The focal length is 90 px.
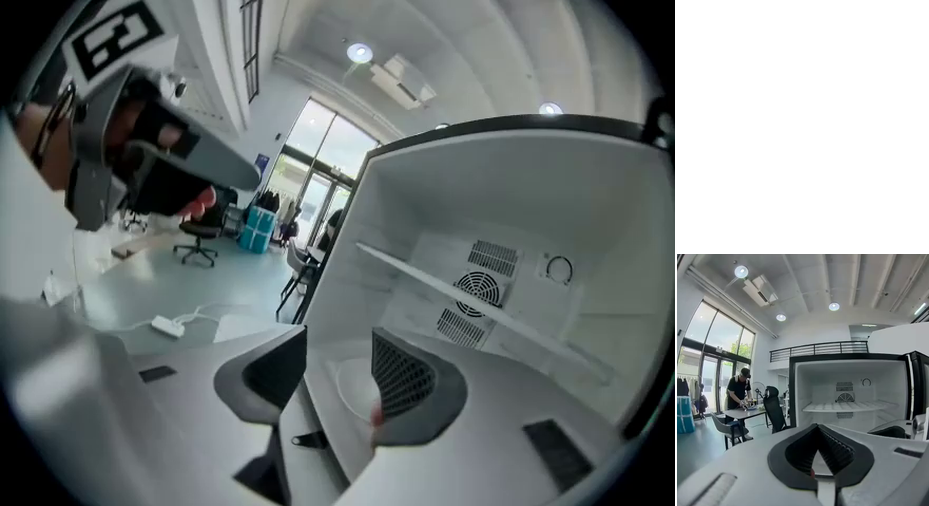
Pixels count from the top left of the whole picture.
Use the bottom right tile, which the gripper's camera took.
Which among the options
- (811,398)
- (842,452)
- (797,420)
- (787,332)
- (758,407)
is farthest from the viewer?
(787,332)

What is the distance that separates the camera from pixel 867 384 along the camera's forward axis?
0.370m

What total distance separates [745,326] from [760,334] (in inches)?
41.18

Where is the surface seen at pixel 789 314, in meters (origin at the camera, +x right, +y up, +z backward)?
(-0.950, 4.066, -4.751)

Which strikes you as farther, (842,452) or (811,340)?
(811,340)

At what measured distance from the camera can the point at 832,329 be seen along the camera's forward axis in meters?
4.314

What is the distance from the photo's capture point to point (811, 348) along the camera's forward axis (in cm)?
477.9

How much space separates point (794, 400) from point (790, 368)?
0.102m

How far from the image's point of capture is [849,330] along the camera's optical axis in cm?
400.6

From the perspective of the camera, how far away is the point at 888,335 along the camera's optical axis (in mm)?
2094

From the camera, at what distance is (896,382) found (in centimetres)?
20.9

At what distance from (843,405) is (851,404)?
44 millimetres

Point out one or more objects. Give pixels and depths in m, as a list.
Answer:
- white slatted shelf (845,407): 0.286 m

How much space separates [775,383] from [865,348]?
5.912 m

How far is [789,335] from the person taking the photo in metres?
5.260

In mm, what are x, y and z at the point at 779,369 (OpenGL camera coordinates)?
(-1423, 673, -5369)

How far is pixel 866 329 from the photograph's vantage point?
377.2cm

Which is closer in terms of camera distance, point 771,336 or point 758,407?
point 758,407
